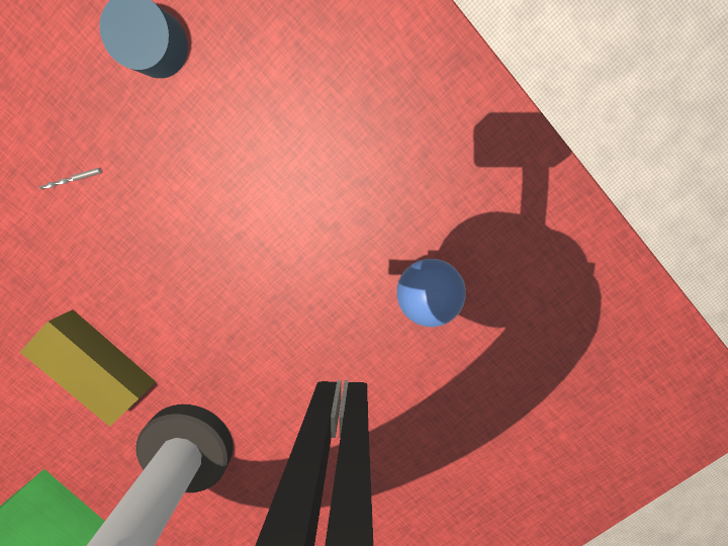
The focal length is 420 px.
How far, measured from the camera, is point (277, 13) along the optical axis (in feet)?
1.06

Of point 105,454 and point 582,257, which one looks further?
point 105,454

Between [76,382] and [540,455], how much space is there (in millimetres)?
445

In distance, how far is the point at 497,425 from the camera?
1.337ft

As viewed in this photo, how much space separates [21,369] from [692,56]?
1.34 metres

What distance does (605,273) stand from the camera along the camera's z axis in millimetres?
367

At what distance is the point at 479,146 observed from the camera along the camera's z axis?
343 millimetres

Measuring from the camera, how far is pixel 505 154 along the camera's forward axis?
0.34 m

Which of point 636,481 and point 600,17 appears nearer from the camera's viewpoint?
point 636,481

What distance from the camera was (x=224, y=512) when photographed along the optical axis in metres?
0.44

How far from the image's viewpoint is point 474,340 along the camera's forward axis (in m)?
0.39

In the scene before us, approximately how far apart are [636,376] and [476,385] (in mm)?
149

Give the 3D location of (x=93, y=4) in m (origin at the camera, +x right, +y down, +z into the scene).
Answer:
(-0.211, -0.210, 0.325)

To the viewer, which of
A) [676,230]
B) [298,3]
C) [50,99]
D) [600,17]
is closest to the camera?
[298,3]

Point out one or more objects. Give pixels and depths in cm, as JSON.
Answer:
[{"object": "block", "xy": [87, 366], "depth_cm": 37.0}, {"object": "ball", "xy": [431, 292], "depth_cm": 31.8}, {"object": "cap", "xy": [144, 37], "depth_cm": 30.1}]

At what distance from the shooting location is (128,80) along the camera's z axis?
1.109ft

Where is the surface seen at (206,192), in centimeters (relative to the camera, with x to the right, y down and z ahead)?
(-13.6, -6.9, 35.9)

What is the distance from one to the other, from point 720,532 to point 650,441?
1.32 meters
